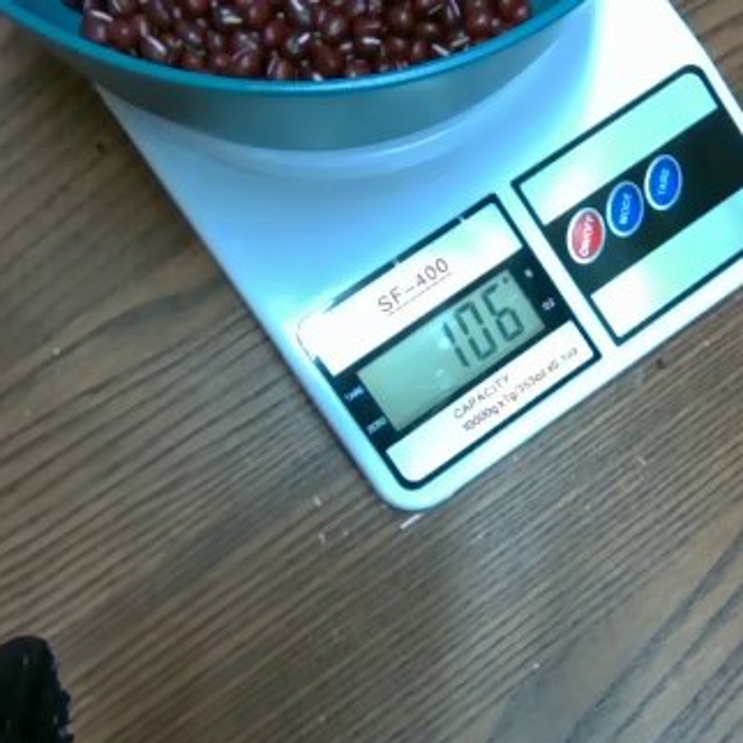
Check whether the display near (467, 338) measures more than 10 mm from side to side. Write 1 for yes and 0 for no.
1

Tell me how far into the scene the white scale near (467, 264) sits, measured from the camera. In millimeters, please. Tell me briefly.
The white scale near (467, 264) lies at roughly 209 mm from the camera.

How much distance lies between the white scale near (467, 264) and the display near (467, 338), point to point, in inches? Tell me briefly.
The white scale near (467, 264) and the display near (467, 338) are 0.8 in apart.

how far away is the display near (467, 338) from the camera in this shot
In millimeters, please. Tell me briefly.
The display near (467, 338) appears at a camera distance of 210 mm.

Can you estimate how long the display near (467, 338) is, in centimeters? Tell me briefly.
The estimated length of the display near (467, 338) is 5.1 cm.

